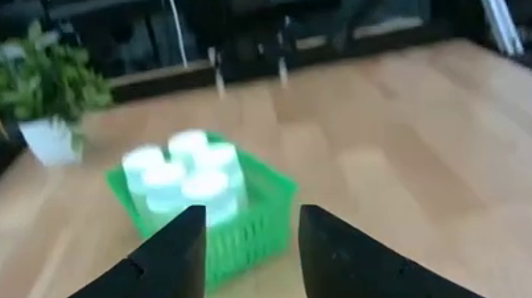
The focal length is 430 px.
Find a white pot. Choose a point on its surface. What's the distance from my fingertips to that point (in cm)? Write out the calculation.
Where the fingertips would meet: at (256, 226), depth ≈ 11.0 cm
White pot: at (49, 136), depth ≈ 55.1 cm
Forward = object depth - fingertip depth = 55.1 - 11.0 = 44.1 cm
Right of the fingertips ≈ -22.6 cm
Down from the fingertips ≈ -3.9 cm
Total distance = sqrt(forward^2 + right^2 + down^2) = sqrt(44.1^2 + (-22.6)^2 + (-3.9)^2) = 49.7 cm
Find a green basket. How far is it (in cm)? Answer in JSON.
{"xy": [248, 239], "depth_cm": 31.1}
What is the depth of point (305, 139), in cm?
50.3
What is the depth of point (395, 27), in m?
0.748
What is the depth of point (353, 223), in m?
0.350
